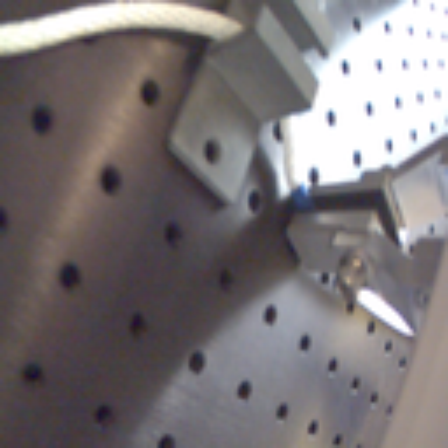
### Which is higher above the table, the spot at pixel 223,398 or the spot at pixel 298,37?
spot at pixel 298,37

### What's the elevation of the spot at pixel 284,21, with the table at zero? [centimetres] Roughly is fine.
2

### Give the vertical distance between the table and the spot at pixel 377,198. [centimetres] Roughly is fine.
4

